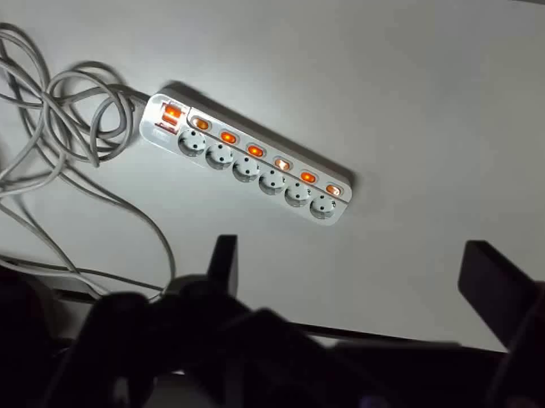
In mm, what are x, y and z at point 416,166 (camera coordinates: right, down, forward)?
(215, -55, 620)

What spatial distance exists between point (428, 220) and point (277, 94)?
0.310 metres

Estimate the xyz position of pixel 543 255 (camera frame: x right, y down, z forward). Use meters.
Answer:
(0.440, 0.084, 0.676)

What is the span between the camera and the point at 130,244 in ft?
2.311

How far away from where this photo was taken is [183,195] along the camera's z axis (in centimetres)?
66.0

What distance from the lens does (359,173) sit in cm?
62.9

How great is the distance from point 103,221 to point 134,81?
0.241 metres

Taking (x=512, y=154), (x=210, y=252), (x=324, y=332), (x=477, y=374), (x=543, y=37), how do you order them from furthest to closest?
1. (x=324, y=332)
2. (x=210, y=252)
3. (x=512, y=154)
4. (x=543, y=37)
5. (x=477, y=374)

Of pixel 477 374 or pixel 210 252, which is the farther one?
pixel 210 252

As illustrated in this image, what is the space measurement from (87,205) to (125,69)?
0.232 metres

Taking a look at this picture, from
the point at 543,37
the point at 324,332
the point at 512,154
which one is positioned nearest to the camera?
the point at 543,37

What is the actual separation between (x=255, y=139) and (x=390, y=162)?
205 mm

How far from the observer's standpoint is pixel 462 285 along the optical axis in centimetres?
15.8

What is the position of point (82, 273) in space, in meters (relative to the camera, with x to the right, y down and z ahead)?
(-0.334, 0.123, 0.734)

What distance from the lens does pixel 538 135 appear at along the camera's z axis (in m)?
0.590

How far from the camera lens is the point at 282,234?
0.683 m

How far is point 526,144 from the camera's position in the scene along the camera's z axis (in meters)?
0.597

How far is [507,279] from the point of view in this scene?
13.0 centimetres

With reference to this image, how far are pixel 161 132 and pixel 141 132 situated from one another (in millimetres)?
28

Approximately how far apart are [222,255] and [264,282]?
600 mm

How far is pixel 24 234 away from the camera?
703 millimetres

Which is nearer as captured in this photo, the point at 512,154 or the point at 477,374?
the point at 477,374
